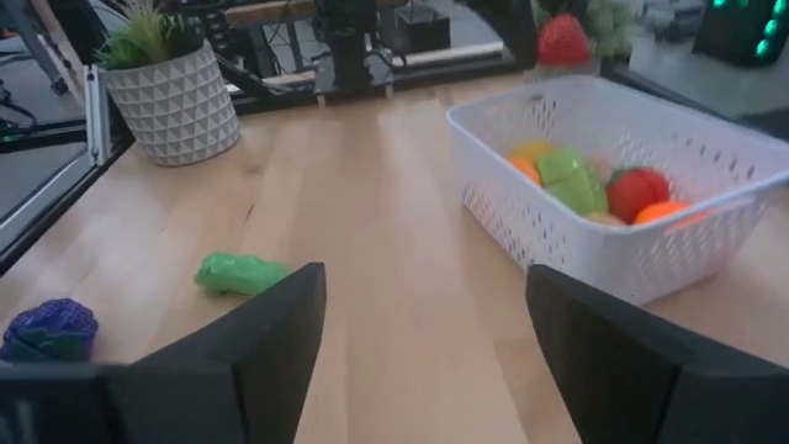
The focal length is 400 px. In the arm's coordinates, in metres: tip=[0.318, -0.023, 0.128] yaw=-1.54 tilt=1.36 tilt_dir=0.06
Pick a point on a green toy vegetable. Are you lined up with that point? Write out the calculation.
Green toy vegetable: at (239, 273)
Spot straight below the gripper: below the picture
Gap right in the picture ~ -0.141 m
Gap up in the picture ~ 0.146 m
Picture right, in the arm's axes = (cos(yaw), sin(yaw)) = (cos(-1.54), sin(-1.54)) = (0.031, -1.000)
Picture up, in the arm's axes = (-sin(yaw), cos(yaw)) = (1.000, 0.031)
Move = gap right * picture right + gap up * picture up = -0.141 * (0.031, -1.000) + 0.146 * (1.000, 0.031) = (0.142, 0.146) m
New position = tip + move = (0.318, -0.023) + (0.142, 0.146) = (0.460, 0.123) m
Distance to move = sqrt(0.142**2 + 0.146**2) = 0.204 m
Lined up (within 0.02 m)? 0.204 >= 0.02, so no
